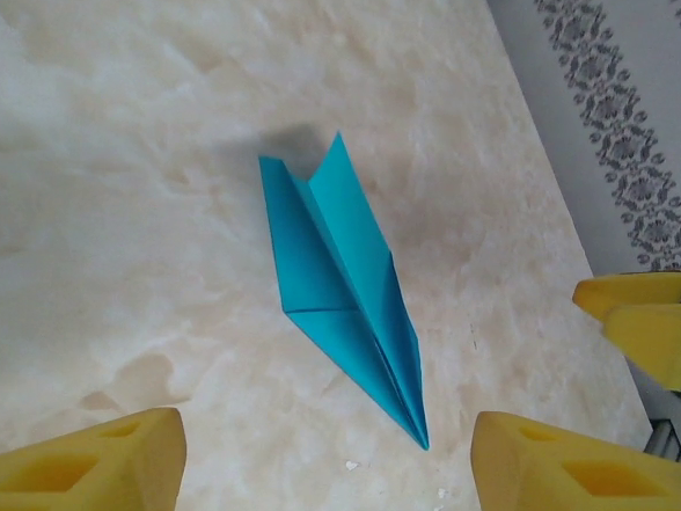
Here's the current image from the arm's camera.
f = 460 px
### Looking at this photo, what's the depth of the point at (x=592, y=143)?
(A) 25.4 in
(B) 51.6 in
A

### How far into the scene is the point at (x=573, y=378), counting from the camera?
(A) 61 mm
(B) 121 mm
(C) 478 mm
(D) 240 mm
C

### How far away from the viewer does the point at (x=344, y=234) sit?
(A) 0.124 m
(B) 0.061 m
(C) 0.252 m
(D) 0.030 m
C

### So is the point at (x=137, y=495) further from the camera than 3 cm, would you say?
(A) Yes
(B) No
A

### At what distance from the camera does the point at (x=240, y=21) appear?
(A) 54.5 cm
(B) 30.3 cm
B

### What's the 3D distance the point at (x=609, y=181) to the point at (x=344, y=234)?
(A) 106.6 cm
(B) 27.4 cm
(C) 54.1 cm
C

